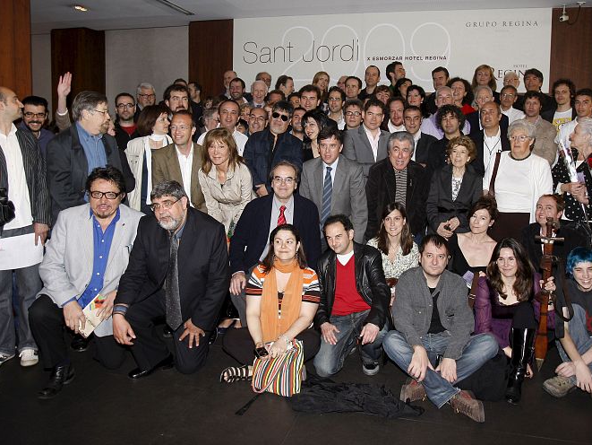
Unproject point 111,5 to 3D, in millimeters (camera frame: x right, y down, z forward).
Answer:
(-3060, -3592, 9266)

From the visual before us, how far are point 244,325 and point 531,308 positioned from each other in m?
2.07

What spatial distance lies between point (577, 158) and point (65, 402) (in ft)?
14.3

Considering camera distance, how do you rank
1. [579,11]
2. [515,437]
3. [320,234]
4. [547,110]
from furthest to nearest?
[579,11] → [547,110] → [320,234] → [515,437]

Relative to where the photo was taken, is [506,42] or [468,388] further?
[506,42]

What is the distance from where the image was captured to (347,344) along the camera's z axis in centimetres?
392

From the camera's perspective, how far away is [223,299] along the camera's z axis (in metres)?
3.86

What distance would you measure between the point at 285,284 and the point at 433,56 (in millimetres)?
6470

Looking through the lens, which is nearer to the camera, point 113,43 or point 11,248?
point 11,248

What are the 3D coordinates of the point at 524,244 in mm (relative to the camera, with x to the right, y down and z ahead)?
(1825, 175, 4354)

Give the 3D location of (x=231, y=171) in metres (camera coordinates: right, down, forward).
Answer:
(-0.54, -0.42, 4.64)

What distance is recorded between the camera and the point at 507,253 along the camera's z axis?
360 cm

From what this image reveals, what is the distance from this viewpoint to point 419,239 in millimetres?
4773

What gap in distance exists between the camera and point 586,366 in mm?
3410

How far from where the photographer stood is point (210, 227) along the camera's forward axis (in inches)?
153

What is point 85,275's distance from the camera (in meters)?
3.77

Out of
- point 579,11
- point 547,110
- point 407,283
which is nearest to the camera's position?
point 407,283

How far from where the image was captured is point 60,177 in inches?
161

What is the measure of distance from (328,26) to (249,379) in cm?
717

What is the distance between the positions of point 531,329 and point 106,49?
10.7 meters

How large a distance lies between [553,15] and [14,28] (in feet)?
24.6

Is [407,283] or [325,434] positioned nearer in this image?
[325,434]

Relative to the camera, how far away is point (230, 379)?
3.70m
